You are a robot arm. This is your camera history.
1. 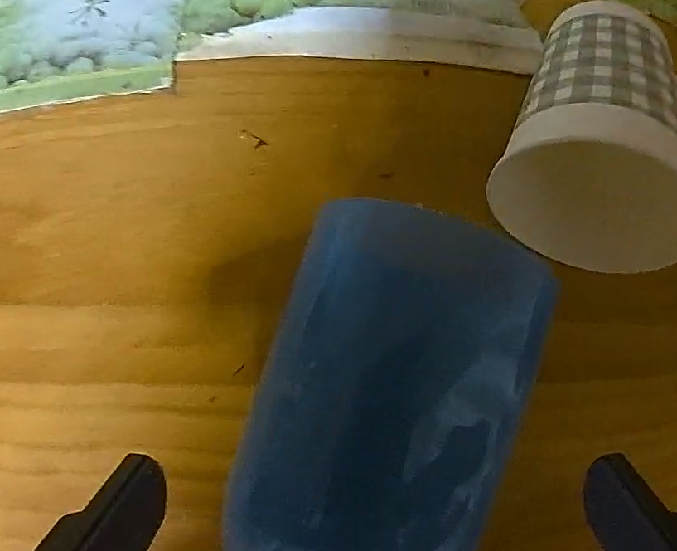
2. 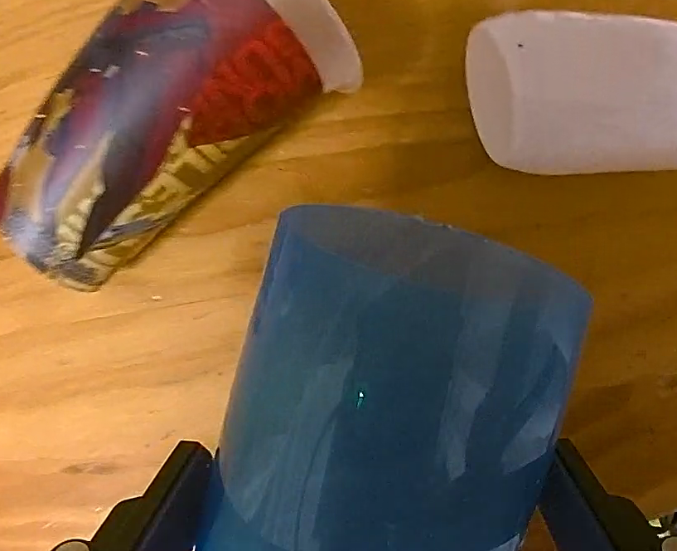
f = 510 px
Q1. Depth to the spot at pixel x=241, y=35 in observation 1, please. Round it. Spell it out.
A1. nineteen centimetres

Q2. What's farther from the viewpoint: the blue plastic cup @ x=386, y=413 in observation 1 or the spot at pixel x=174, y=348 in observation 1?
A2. the spot at pixel x=174, y=348 in observation 1

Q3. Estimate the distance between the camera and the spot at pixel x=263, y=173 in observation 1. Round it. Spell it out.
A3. seventeen centimetres

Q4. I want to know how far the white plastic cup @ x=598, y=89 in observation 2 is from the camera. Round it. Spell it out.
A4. fifteen centimetres

